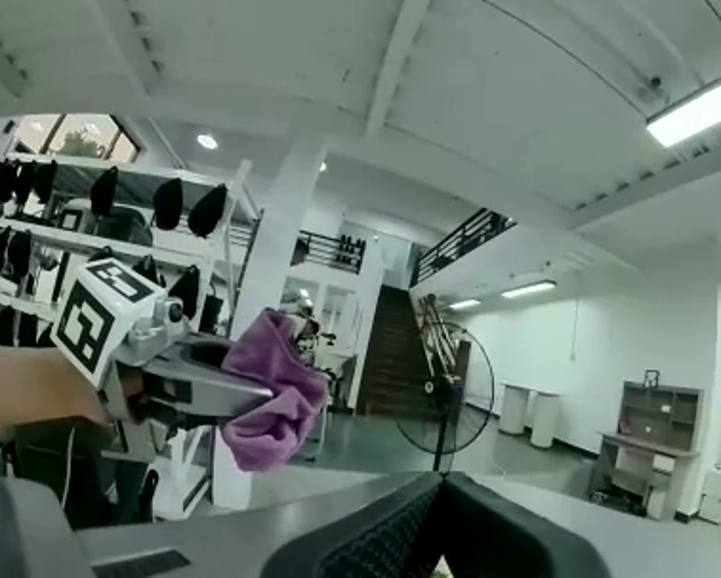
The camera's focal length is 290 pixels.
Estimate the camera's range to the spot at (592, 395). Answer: From the viewpoint of this photo, the spot at (592, 395) is 2.66 m away.
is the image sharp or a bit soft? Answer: A bit soft, with wide-angle distortion
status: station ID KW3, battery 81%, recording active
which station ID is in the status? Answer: KW3
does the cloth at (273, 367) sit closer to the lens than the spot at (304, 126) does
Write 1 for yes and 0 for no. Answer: 1
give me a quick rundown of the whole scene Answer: A hand-held gripper with a black-and-white marker cube is holding a purple cloth in a large white indoor space. Behind it are shelves with dark items hanging on the left, a staircase and a standing fan in the middle, and a desk with a hutch on the right. Black railings run along the upper level.
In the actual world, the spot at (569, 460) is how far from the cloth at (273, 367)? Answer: Going straight from the spot at (569, 460) to the cloth at (273, 367) covers 3.68 m.
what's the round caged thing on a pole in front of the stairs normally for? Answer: Blowing air to cool the room
